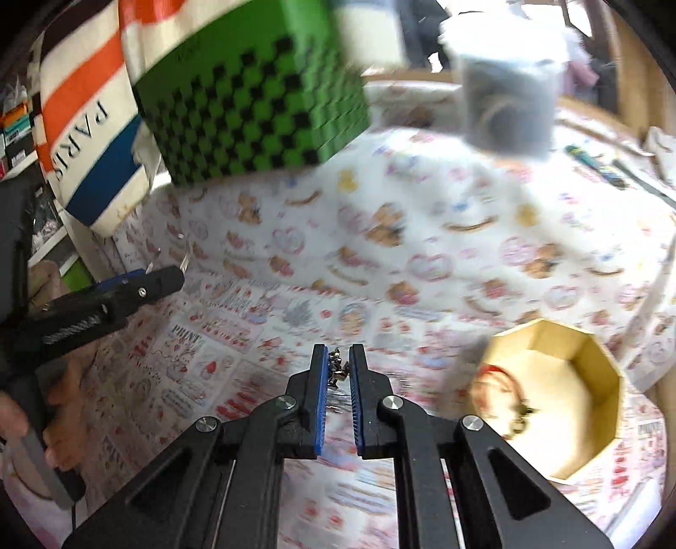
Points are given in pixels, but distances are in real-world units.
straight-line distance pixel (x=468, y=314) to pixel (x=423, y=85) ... 23.3 cm
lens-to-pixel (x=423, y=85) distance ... 19.5 cm
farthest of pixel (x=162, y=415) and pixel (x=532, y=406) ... Pixel (x=162, y=415)
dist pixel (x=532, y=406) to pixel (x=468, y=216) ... 15.0 cm
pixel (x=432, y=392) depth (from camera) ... 17.4 cm
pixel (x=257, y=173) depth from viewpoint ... 20.0 cm
